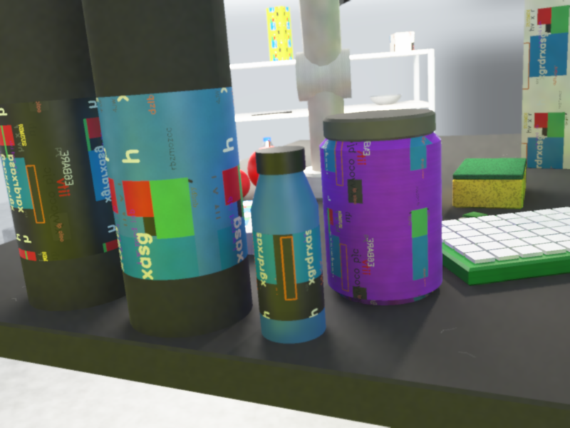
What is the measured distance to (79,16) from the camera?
0.396 m

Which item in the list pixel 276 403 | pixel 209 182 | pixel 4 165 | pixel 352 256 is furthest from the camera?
pixel 4 165

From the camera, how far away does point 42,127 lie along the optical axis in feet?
1.294

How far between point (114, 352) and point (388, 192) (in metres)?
0.209

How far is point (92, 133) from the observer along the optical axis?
1.350ft

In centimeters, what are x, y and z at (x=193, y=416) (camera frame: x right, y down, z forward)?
(-26.9, 59.4, 166.0)

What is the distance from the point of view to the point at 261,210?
1.091 feet

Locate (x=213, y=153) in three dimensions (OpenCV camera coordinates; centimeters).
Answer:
(-4.5, -3.8, 35.1)

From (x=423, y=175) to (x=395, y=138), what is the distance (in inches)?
1.25

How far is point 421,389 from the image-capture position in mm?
291

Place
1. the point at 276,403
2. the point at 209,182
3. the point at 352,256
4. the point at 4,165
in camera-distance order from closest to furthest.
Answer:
the point at 276,403, the point at 209,182, the point at 352,256, the point at 4,165

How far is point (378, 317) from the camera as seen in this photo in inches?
14.69

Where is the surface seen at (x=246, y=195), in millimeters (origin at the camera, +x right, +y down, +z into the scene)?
(-55, -26, 798)

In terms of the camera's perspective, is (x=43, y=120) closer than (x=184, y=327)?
No

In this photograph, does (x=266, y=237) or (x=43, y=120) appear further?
(x=43, y=120)

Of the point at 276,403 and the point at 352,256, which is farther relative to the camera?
the point at 352,256

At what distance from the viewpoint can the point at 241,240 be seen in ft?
1.257

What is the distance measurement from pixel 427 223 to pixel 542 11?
556 mm

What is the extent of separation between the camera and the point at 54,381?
192.4 centimetres

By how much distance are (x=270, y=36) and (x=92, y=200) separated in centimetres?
187.7

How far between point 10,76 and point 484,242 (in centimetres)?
37.6

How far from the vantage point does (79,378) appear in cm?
193.1

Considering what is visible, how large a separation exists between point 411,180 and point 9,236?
2.655m
